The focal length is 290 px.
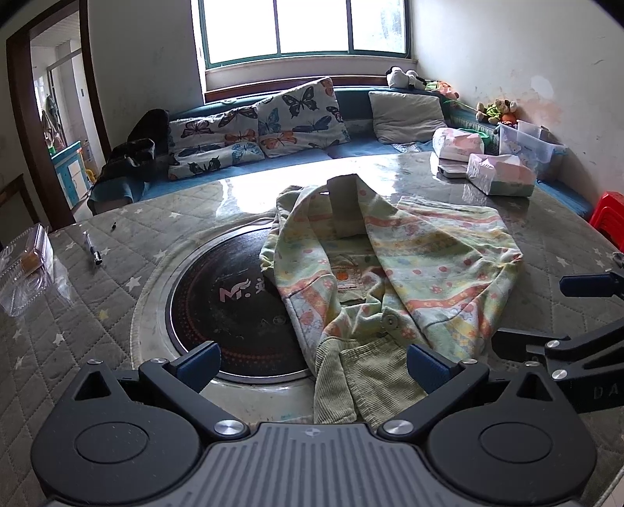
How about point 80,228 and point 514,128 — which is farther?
point 514,128

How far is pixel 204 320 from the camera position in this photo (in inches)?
10.71

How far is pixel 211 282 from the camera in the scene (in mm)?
315

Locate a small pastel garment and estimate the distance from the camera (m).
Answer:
[390, 273], 0.286 m

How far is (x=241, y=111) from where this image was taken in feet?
5.23

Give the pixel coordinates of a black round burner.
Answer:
(230,308)

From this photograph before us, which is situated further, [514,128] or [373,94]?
[373,94]

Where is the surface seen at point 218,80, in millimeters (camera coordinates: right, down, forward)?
(-843, -1708, 2032)

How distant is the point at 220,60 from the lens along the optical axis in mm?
2025

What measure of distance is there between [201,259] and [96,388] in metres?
0.29

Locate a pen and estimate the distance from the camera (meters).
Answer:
(93,248), 0.381 meters

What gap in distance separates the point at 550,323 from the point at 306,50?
296.0cm

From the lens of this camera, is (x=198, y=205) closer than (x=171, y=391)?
No

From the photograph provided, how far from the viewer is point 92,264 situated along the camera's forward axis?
0.36 metres

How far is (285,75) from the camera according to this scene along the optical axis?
2.16 meters

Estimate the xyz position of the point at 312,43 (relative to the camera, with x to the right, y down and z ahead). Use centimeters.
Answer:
(-2.3, -222.7, 213.7)

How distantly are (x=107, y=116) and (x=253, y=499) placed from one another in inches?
92.92

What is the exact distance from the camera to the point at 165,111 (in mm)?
1473

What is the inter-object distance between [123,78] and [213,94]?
29.10 inches

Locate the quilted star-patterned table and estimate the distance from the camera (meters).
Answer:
(98,296), 0.301 meters

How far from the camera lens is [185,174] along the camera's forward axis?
150.2 cm

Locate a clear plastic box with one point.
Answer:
(27, 265)
